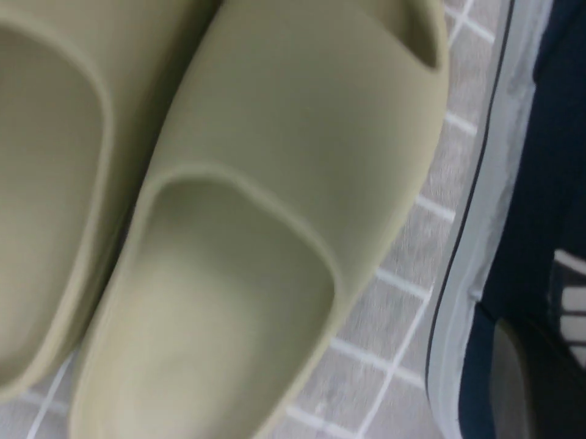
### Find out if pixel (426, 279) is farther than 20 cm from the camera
Yes.

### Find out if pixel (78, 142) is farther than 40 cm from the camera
No.

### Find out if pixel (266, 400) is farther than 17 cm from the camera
Yes.

